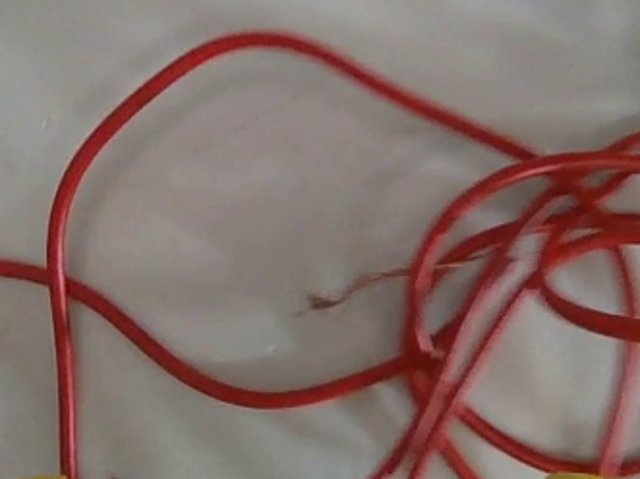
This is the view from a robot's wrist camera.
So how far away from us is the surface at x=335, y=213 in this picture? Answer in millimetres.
Close to 152 mm.
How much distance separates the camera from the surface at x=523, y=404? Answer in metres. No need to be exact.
Close to 0.15 m.
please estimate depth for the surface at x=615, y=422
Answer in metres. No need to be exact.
0.15 m, roughly.
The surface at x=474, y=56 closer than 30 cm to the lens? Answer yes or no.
yes
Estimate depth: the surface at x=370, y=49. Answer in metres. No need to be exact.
Approximately 0.15 m.
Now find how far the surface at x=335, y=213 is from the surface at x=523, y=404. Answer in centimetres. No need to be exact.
I get 5 cm.
